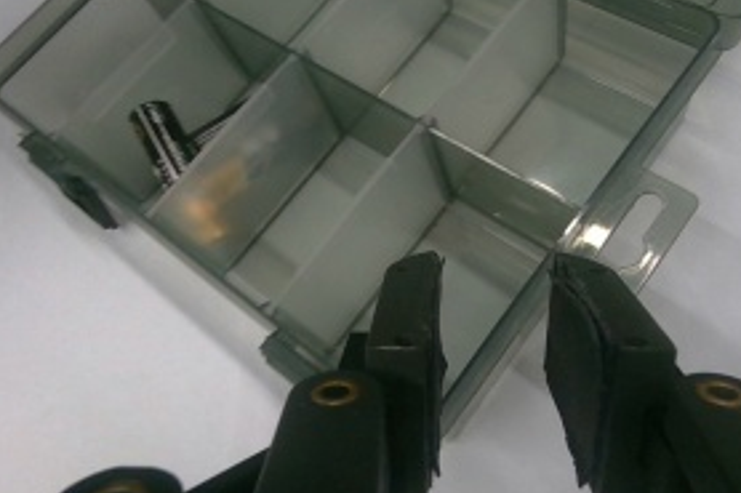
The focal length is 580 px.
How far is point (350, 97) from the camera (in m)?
0.165
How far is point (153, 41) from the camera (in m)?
0.179
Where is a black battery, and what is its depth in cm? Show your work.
Position in the image: (158, 129)
Endpoints: (146, 150), (182, 128)
Apparent span = sqrt((182 - 146)**2 + (150 - 128)**2) = 42 px
Actual span ~ 1.3 cm
Distance = focal length * actual span / apparent span = 580 * 1.3 / 42 = 18.0 cm
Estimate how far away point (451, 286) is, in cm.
17.7
